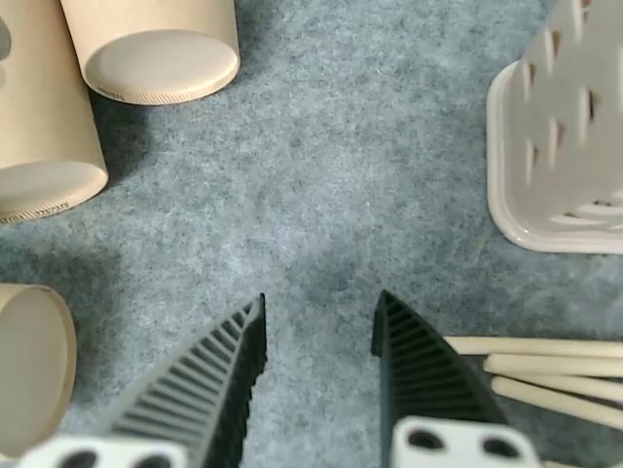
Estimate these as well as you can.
Input: Does the surface at (442, 45) appear deeper in the image than the surface at (562, 411)?
1) No
2) Yes
Output: 2) Yes
Input: Which is at a greater distance from the camera, the surface at (101, 39) or the surface at (189, 322)?
1) the surface at (101, 39)
2) the surface at (189, 322)
Output: 2) the surface at (189, 322)
Input: What depth does the camera see the surface at (51, 128) at?
1) 95 mm
2) 46 mm
3) 66 mm
4) 137 mm
Output: 4) 137 mm
Input: Could you work out the distance between the surface at (101, 39) and the surface at (188, 179)?
1) 29 mm
2) 162 mm
3) 52 mm
4) 92 mm
Output: 3) 52 mm
Input: So how far away from us is the surface at (209, 216) in this picture?
1) 114 mm
2) 161 mm
Output: 2) 161 mm
Input: I'd like the distance from the camera to the surface at (188, 179).
1) 76 mm
2) 163 mm
Output: 2) 163 mm
